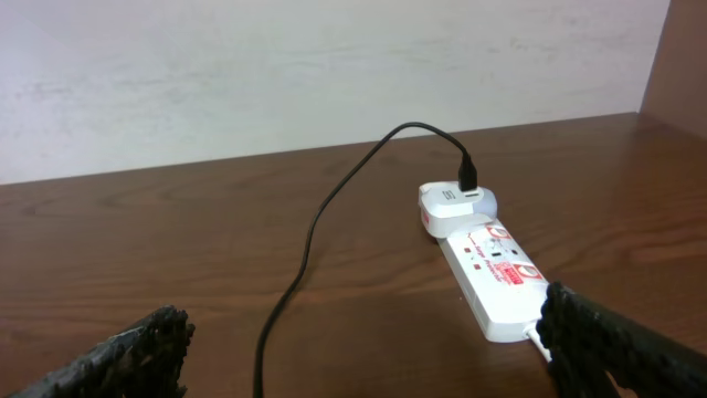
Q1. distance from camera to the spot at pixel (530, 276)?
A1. 28.6 centimetres

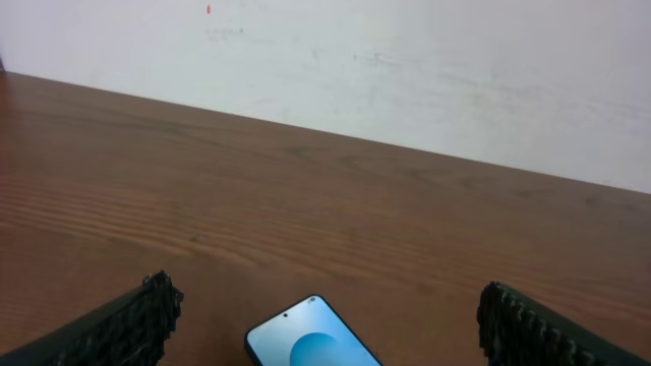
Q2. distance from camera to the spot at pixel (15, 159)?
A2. 37.5 centimetres

